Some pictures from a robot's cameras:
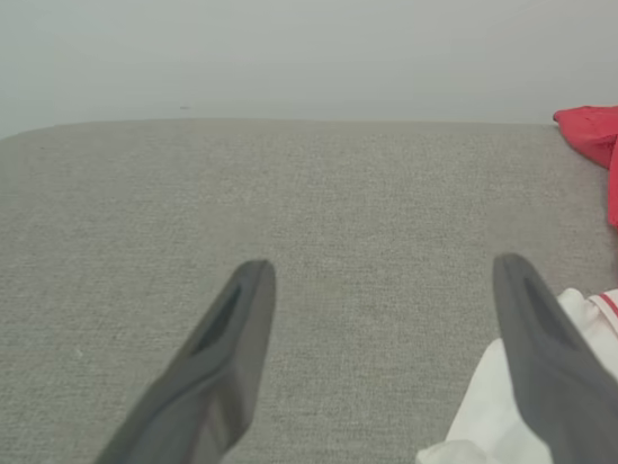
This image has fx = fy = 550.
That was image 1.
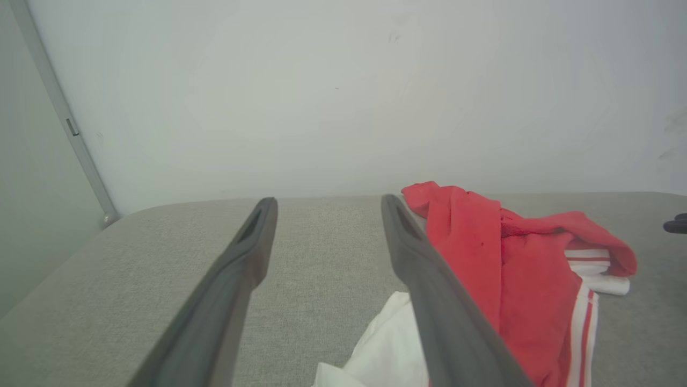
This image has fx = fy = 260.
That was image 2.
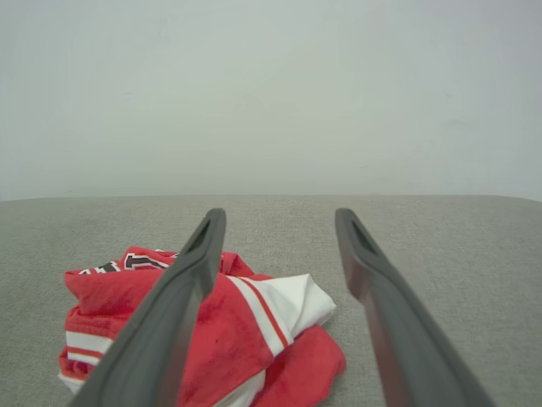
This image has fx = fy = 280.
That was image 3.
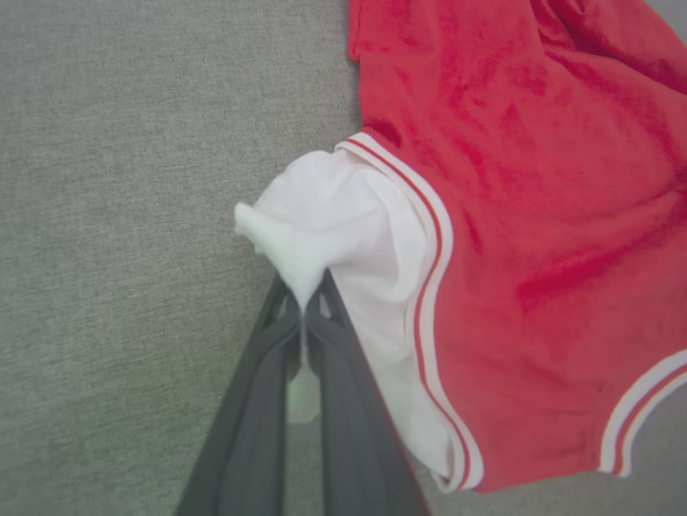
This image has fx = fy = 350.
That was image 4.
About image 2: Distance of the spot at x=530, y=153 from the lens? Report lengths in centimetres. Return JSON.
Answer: {"answer_cm": 60.3}
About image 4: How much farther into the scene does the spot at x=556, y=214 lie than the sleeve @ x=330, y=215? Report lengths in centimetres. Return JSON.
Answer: {"answer_cm": 5.0}
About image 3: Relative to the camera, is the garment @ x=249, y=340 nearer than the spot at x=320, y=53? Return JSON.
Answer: {"answer": true}
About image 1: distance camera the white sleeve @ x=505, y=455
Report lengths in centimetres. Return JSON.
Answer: {"answer_cm": 18.6}
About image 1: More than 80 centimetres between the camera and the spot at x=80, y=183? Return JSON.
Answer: {"answer": false}
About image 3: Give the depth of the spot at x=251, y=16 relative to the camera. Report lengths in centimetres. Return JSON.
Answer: {"answer_cm": 47.0}
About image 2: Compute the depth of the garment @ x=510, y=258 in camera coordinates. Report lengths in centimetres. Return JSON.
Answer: {"answer_cm": 24.8}
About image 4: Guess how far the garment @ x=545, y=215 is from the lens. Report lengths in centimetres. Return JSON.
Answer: {"answer_cm": 18.6}
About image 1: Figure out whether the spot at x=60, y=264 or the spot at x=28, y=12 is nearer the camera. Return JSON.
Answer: {"answer": "spot at x=60, y=264"}
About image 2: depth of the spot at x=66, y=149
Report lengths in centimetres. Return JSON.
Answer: {"answer_cm": 51.5}
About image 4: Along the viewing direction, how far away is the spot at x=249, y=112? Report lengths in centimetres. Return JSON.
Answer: {"answer_cm": 17.6}
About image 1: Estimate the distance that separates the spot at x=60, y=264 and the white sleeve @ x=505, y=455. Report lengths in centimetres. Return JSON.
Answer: {"answer_cm": 26.1}
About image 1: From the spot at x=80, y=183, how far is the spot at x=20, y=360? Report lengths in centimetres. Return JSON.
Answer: {"answer_cm": 16.3}
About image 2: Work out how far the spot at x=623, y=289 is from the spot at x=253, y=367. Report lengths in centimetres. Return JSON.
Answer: {"answer_cm": 36.1}
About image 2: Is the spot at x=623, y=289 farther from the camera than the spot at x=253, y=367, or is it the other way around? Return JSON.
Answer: {"answer": "spot at x=623, y=289"}
